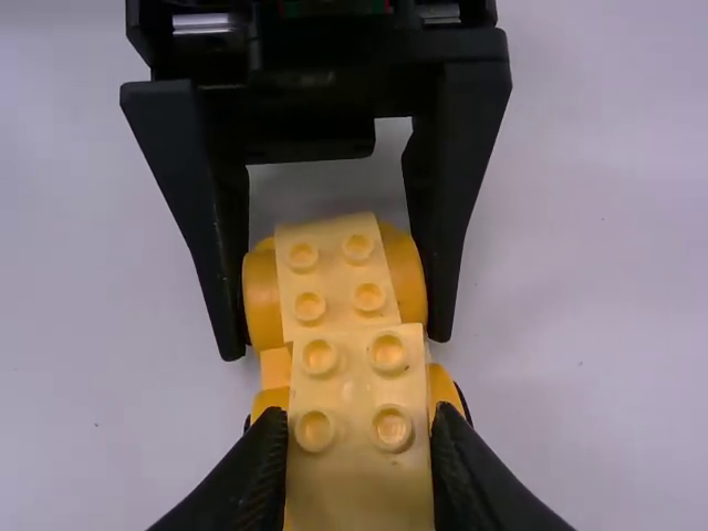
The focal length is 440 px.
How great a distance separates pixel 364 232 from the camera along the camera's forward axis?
0.127 m

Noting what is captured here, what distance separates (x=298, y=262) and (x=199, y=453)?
0.231 ft

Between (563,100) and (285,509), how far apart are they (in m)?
0.222

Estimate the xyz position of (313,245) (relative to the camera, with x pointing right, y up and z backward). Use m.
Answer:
(-0.012, 0.007, -0.124)

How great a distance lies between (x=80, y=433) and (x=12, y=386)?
3.2 cm

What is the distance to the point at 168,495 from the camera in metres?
0.131

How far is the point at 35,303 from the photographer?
163 millimetres

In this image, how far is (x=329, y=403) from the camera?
9.9 centimetres

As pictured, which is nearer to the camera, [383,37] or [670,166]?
[383,37]

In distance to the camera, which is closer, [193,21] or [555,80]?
[193,21]

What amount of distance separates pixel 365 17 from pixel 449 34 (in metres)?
0.022

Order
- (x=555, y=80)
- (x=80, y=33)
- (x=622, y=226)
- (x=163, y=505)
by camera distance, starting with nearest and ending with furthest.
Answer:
(x=163, y=505), (x=622, y=226), (x=555, y=80), (x=80, y=33)

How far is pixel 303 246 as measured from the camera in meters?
0.125

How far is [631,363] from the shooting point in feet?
0.494

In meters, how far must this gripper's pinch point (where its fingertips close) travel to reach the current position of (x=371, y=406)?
0.006

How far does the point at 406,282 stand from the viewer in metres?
0.123

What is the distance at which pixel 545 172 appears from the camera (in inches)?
7.65

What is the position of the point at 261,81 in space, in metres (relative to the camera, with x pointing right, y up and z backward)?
(-0.024, 0.048, -0.110)

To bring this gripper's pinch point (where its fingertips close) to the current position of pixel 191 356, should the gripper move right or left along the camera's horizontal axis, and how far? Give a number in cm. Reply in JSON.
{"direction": "left", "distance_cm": 5.8}

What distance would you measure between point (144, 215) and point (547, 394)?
0.172m

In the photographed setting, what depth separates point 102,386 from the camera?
147mm

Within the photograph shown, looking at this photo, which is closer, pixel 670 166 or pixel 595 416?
pixel 595 416

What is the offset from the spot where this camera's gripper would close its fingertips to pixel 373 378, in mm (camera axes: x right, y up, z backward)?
(4, 9, -7)

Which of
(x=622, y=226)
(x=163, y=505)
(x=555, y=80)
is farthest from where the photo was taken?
(x=555, y=80)

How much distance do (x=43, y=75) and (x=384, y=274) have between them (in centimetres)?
23.0

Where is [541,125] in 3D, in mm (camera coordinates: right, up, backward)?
(90, 70, -209)

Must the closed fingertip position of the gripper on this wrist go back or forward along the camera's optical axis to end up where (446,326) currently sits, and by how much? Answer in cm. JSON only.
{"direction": "forward", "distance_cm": 3.8}
